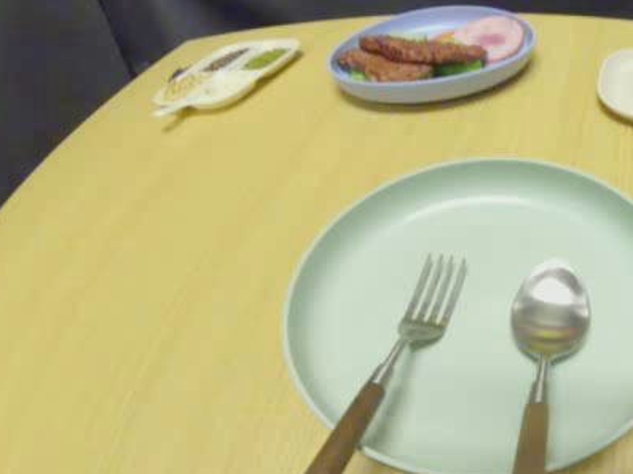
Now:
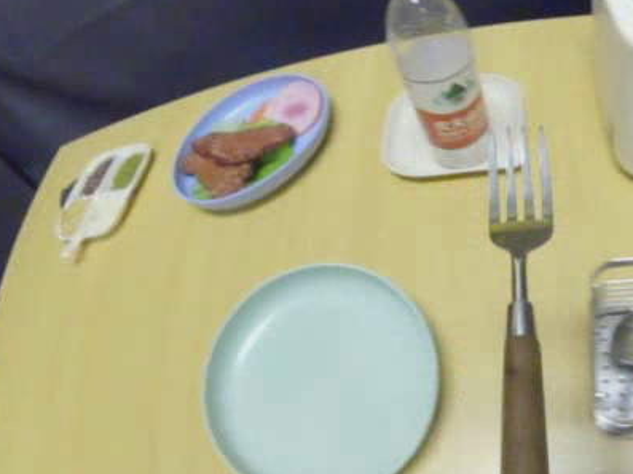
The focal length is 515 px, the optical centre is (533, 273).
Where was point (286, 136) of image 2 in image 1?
[479, 55]
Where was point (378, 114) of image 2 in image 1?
[591, 62]
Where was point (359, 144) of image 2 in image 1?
[563, 85]
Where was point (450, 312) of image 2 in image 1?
out of view
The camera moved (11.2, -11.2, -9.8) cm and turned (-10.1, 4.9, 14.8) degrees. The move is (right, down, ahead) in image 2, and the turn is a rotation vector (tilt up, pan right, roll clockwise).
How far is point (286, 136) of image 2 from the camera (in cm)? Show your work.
In image 1: (479, 55)
Lens distortion: too large to triangulate
Depth: about 47.3 cm
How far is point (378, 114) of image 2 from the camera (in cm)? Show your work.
In image 1: (591, 62)
Lens distortion: too large to triangulate
Depth: about 50.3 cm
